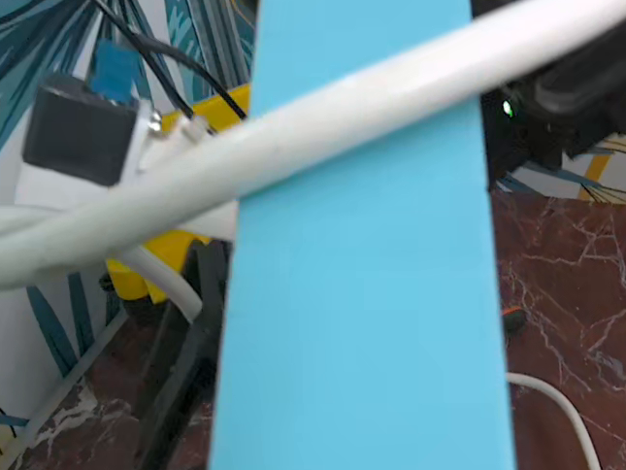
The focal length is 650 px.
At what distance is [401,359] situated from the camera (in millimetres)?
71

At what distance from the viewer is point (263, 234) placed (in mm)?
78

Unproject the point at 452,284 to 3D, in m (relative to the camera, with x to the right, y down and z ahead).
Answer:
(0.016, 0.005, 0.075)

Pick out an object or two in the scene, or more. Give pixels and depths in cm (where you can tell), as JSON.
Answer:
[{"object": "strip", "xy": [362, 364], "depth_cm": 7.1}, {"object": "white cord", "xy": [330, 111]}]

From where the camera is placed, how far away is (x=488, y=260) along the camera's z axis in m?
0.076

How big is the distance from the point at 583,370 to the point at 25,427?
20.03 inches

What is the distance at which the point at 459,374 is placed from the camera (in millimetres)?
70

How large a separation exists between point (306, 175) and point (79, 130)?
0.516 feet

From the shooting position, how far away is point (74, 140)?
217 millimetres

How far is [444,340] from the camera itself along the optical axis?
0.072 meters

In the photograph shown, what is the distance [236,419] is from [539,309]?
0.566 meters

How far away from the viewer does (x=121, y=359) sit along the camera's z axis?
2.105 feet

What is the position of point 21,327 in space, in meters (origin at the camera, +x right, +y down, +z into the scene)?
(-0.266, 0.081, 0.621)

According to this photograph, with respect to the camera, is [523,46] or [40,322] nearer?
[523,46]

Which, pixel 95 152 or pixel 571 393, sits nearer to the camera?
pixel 95 152

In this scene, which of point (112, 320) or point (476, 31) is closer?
point (476, 31)

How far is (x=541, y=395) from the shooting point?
52.2 cm

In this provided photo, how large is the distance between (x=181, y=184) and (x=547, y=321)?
1.811 feet
